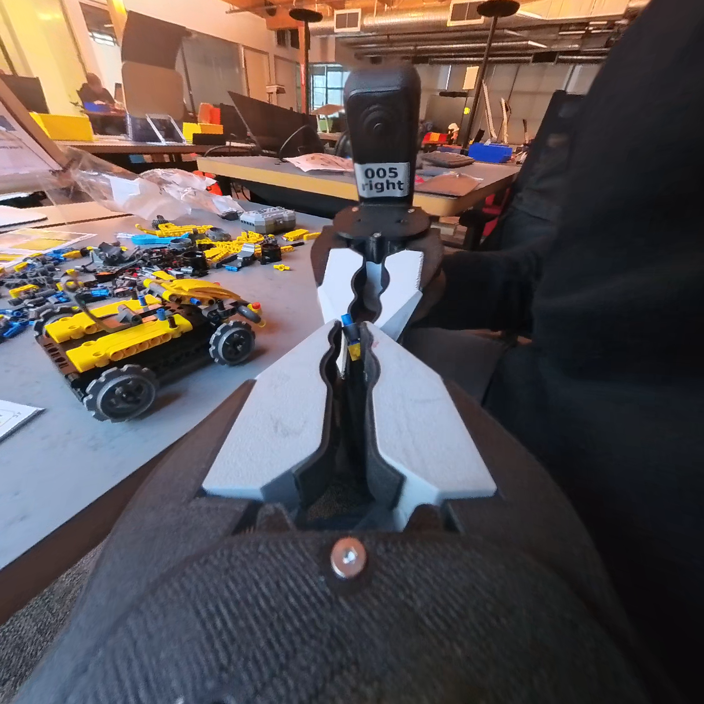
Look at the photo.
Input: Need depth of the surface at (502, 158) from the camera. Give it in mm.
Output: 2398 millimetres
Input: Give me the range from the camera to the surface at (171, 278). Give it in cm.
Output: 36.6 centimetres
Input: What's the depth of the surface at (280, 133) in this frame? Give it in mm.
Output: 998 millimetres
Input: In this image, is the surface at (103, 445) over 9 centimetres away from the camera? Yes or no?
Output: yes
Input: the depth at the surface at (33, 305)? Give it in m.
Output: 0.299 metres
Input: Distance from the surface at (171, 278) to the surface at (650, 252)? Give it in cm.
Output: 42.6 centimetres
